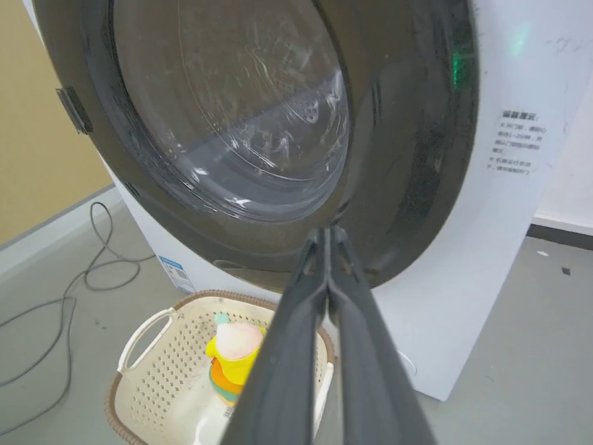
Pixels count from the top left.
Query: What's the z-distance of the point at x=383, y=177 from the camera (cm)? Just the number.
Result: 25.0
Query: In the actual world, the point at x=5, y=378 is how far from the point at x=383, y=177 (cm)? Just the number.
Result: 87.3
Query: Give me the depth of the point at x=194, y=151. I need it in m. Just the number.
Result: 0.438
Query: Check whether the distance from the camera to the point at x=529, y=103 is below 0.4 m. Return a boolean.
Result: true
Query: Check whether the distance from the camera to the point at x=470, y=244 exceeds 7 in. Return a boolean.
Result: true
